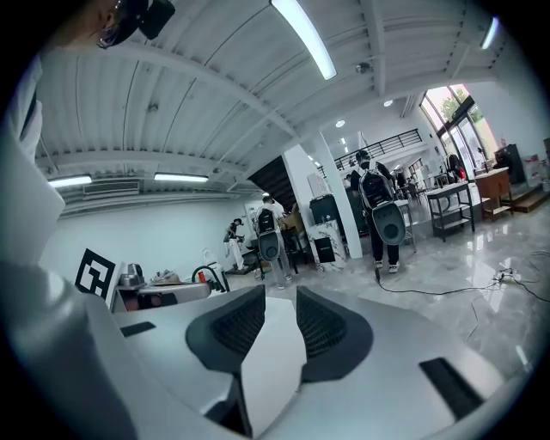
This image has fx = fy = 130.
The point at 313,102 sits 2.6 m from the camera.
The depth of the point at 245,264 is 5.4 m.
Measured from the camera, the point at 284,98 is 2.3 m away.
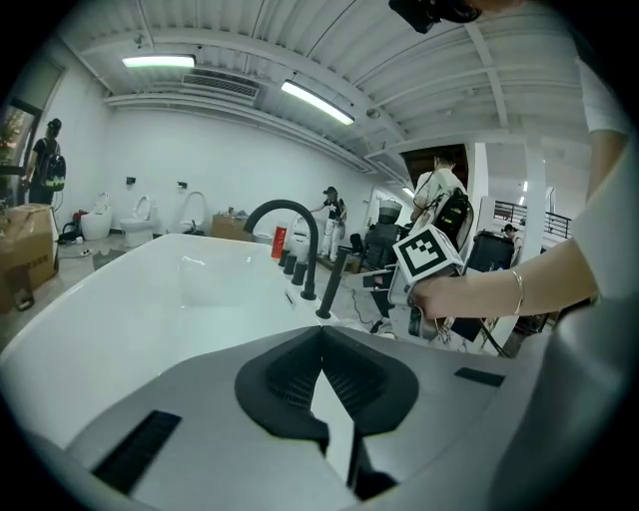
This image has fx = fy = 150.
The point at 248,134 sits 3.2 m from the camera.
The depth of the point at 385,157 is 4.4 m.
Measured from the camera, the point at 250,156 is 3.4 m away.
